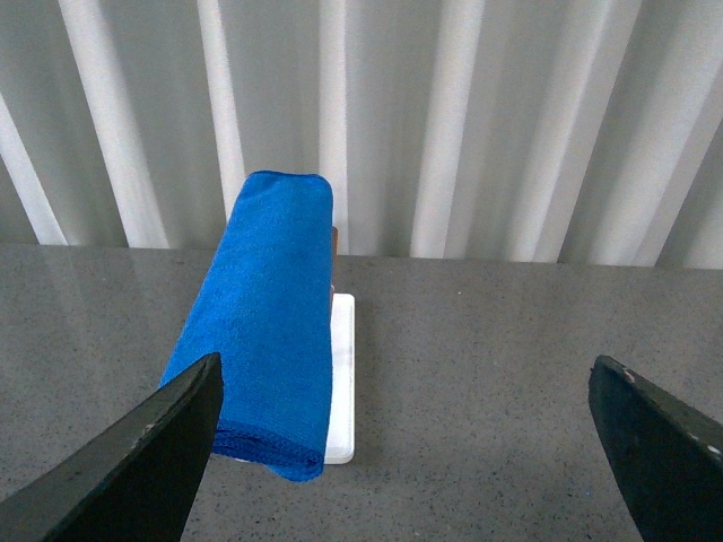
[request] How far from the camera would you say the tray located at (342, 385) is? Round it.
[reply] Depth: 47 cm.
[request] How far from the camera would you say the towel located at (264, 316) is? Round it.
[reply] Depth: 31 cm.
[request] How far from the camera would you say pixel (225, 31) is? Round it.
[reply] Depth: 52 cm.
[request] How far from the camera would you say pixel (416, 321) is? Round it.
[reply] Depth: 57 cm.
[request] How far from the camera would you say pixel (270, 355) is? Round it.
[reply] Depth: 29 cm.
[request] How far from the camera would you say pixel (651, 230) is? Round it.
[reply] Depth: 68 cm.
